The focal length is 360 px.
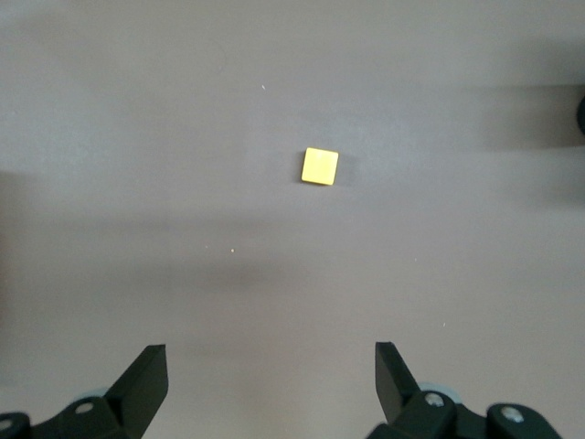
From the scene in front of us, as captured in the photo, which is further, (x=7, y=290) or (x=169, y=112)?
(x=7, y=290)

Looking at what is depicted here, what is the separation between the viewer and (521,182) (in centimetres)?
58.2

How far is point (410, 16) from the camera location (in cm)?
55.4

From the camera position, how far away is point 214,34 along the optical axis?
0.563 meters

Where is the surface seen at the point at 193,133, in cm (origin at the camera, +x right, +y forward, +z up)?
(-16.7, 58.3, 14.3)

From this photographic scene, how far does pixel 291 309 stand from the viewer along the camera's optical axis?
0.617 metres

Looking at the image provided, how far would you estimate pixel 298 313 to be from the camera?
24.29 inches

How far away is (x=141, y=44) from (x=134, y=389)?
1.958ft

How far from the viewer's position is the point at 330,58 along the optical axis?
0.565 metres

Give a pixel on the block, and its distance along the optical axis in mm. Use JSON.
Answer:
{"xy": [320, 166], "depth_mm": 539}

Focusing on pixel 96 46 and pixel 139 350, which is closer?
pixel 96 46

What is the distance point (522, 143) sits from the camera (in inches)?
22.61

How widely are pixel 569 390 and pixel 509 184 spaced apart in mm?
389

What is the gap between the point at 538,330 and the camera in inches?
24.14

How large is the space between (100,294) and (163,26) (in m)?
0.464

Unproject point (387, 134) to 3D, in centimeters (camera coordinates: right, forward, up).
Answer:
(15.1, 57.8, 14.1)

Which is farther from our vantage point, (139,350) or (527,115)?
(139,350)

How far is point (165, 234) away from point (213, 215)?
89mm
